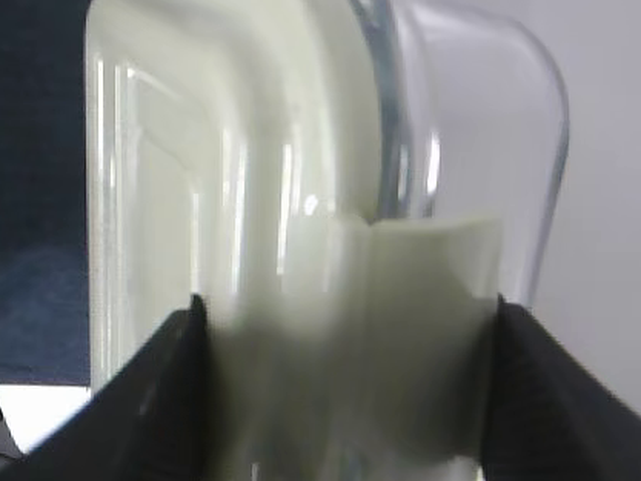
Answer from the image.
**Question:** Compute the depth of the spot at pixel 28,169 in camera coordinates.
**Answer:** I'd say 0.227 m.

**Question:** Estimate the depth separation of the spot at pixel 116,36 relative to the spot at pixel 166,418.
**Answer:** It's 0.044 m deeper.

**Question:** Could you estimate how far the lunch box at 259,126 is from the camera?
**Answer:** Around 0.099 m.

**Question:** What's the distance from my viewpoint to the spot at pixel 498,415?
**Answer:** 0.103 m from the camera.

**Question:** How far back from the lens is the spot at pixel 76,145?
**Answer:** Estimated at 0.232 m.

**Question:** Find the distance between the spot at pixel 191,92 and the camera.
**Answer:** It's 0.111 m away.

